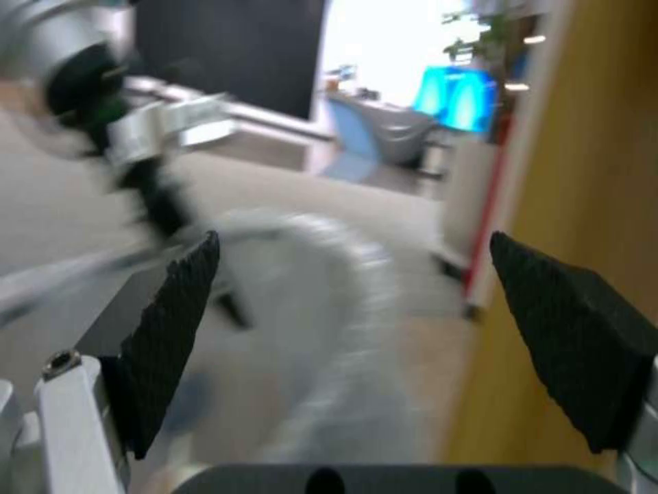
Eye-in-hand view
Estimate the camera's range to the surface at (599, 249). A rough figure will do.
460 mm
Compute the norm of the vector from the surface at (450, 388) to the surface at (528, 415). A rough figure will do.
448 mm
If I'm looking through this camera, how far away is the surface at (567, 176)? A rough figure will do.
400 mm
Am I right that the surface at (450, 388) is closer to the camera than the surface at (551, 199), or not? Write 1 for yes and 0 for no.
0
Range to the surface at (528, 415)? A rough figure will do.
481 mm
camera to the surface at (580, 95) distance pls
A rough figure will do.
374 mm
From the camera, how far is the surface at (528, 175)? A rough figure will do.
376 mm
